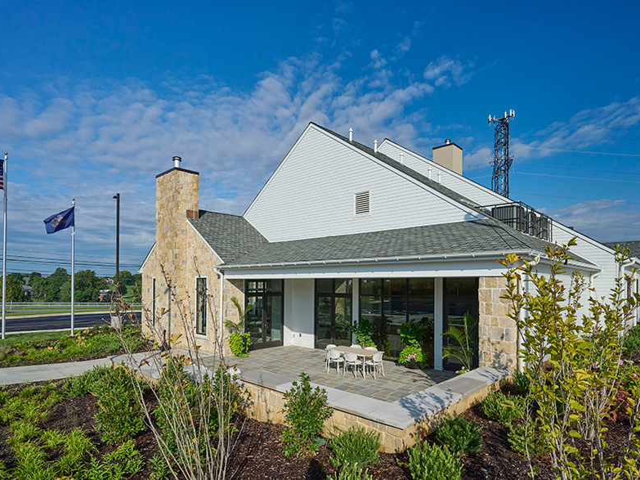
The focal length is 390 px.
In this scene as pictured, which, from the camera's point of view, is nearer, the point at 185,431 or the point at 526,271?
the point at 526,271

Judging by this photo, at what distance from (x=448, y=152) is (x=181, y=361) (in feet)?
62.8

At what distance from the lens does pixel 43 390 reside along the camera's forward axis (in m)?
9.20

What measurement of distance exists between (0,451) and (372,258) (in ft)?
26.1

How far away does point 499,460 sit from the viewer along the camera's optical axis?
495cm

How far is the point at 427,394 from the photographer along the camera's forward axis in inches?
269

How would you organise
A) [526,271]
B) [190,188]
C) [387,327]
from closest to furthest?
[526,271]
[387,327]
[190,188]

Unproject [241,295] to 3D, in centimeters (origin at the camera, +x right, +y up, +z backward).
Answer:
(-277, -196, -1378)

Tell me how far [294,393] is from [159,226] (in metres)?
11.6

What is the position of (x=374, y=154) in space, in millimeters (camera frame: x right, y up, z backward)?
(2121, 3287, -15043)

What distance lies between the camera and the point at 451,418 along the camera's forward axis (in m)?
6.14

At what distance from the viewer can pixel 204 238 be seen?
14.4 m

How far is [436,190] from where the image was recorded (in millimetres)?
12137

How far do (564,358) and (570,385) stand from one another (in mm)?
213

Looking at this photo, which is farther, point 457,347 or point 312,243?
point 312,243

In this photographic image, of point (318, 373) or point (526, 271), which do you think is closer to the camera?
point (526, 271)

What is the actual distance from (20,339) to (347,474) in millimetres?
19109

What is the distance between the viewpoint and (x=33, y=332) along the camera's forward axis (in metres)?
21.3

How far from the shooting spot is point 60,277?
218ft

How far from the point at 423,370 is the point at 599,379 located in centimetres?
750

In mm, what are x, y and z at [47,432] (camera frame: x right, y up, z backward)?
(-4460, -3149, -6430)

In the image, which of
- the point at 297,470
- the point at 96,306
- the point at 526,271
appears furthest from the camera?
the point at 96,306

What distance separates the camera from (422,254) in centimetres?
913
